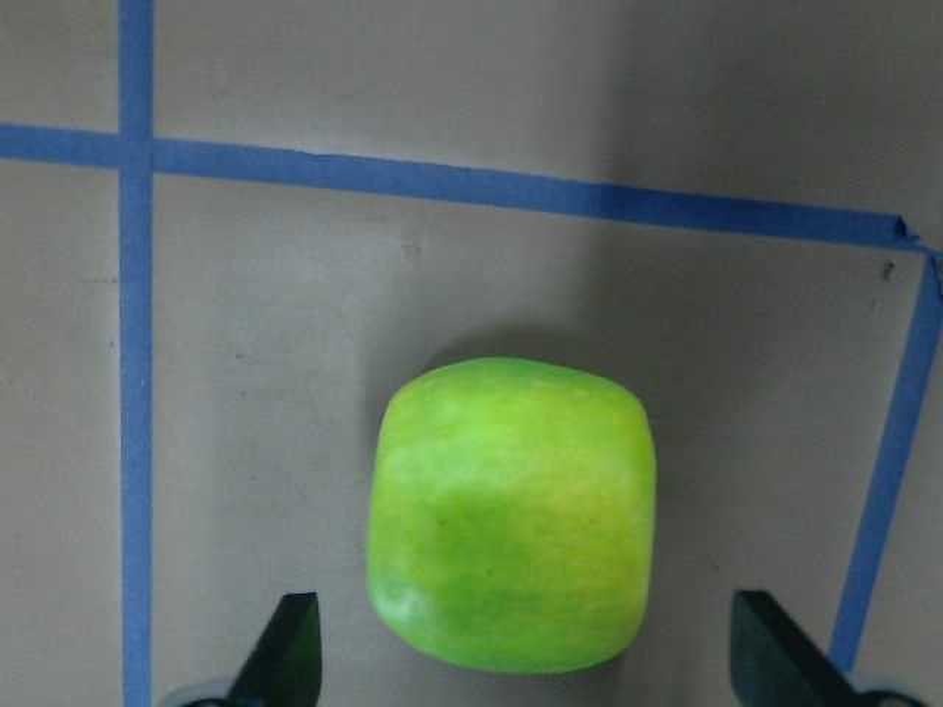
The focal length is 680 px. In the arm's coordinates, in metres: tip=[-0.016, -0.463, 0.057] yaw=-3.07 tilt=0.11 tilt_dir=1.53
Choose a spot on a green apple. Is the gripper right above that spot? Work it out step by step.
Green apple: pixel (512, 508)
Going straight down, the gripper lands at: (528, 600)
Error right in the image ≈ -0.005 m
Error up in the image ≈ 0.027 m
Image right, in the arm's axes = (cos(yaw), sin(yaw)) = (cos(-3.07), sin(-3.07)) = (-0.997, -0.072)
Image up, in the arm's axes = (-sin(yaw), cos(yaw)) = (0.072, -0.997)
Move = error right × image right + error up × image up = -0.005 × (-0.997, -0.072) + 0.027 × (0.072, -0.997) = (0.007, -0.027) m
Goal = tip + move = (-0.016, -0.463) + (0.007, -0.027) = (-0.009, -0.490) m
Length of the move = √(0.007² + (-0.027)²) = 0.028 m
Lined up (within 0.02 m)? 0.028 ≥ 0.02, so no
